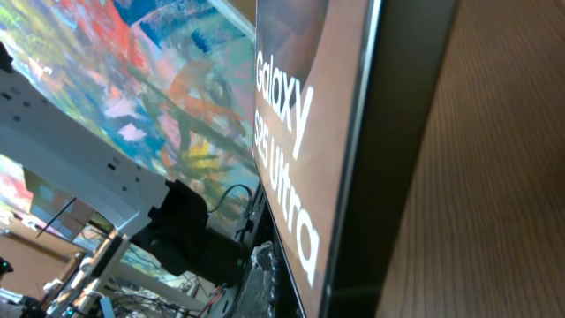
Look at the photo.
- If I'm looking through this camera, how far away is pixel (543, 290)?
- 17 cm
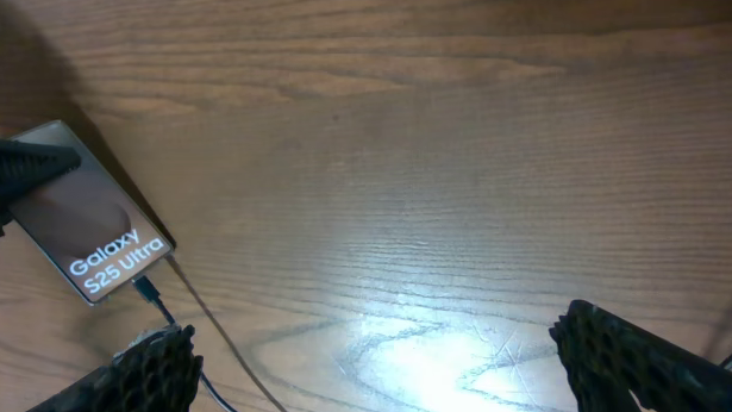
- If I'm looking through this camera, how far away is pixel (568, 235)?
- 26 cm
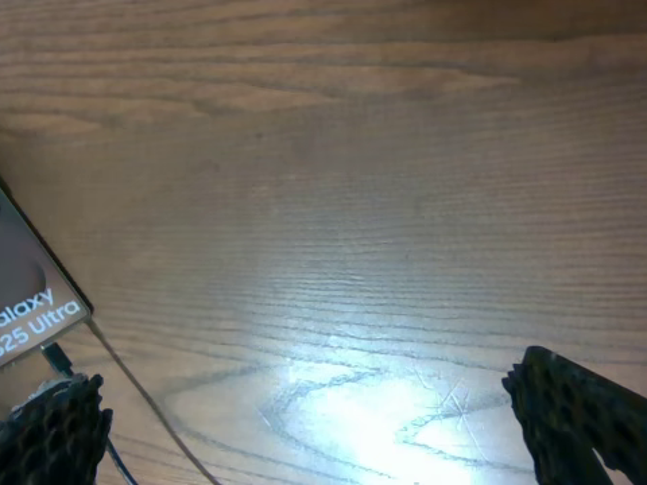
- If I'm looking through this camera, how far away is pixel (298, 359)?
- 31 cm
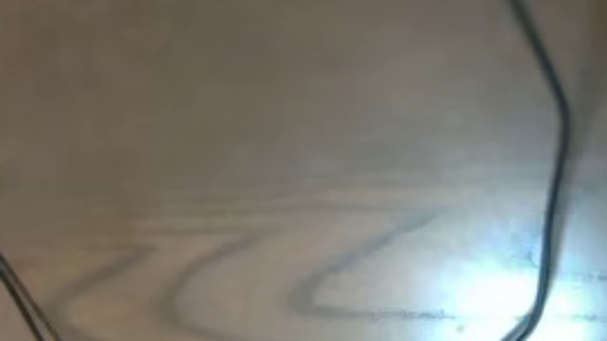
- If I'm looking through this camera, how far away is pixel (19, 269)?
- 55 cm
